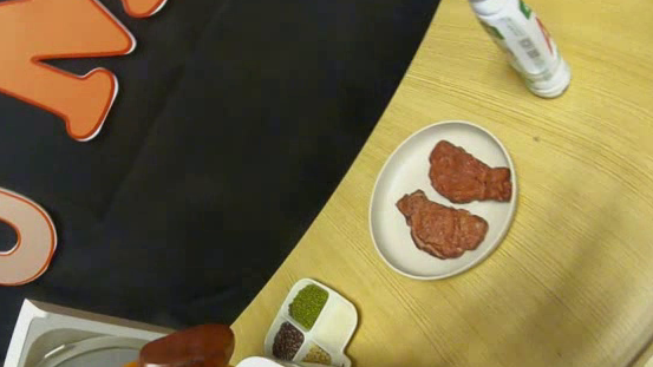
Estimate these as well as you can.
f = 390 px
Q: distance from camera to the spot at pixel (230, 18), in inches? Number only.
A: 19.7
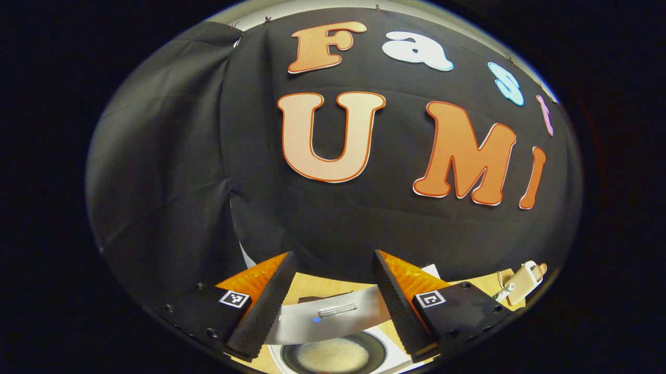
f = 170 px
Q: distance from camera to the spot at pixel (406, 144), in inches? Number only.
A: 16.1
